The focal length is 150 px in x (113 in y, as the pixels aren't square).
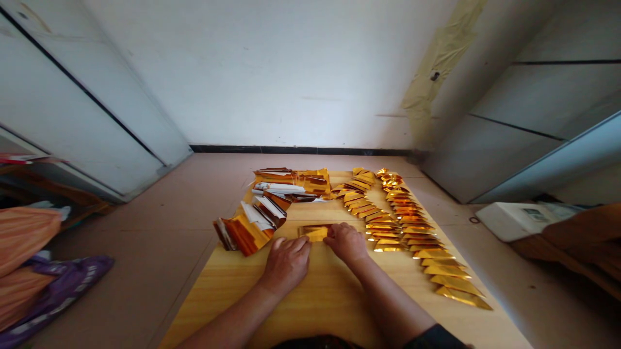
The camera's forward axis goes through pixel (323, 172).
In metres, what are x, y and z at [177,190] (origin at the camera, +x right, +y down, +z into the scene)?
(-1.218, 0.196, 1.279)

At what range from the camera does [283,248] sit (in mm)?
328

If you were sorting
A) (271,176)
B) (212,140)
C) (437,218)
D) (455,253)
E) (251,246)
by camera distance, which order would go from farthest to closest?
(212,140)
(437,218)
(271,176)
(455,253)
(251,246)

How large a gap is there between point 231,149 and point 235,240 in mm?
1589

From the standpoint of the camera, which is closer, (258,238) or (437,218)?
(258,238)

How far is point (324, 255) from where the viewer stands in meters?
0.373

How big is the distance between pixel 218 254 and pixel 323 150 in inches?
60.00

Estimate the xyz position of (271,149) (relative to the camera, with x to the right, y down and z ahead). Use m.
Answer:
(-0.558, -0.328, 1.674)

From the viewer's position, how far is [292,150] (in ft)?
5.597

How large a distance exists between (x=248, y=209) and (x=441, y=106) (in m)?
1.697

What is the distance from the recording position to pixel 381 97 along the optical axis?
52.68 inches

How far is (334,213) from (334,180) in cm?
18.9

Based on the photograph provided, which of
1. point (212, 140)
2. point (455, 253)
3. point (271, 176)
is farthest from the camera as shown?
point (212, 140)

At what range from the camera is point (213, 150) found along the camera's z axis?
166.4 centimetres

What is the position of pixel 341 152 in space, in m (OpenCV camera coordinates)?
(0.232, -0.326, 1.837)

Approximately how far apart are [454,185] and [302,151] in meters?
1.453

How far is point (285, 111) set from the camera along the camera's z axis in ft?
4.500

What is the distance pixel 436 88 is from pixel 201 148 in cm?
227.8

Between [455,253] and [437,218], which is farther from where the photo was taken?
[437,218]

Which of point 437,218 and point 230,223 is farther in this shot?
point 437,218

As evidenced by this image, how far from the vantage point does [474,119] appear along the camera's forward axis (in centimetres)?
104.0

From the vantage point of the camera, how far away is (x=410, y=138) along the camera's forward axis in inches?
65.38

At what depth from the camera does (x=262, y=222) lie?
0.368m
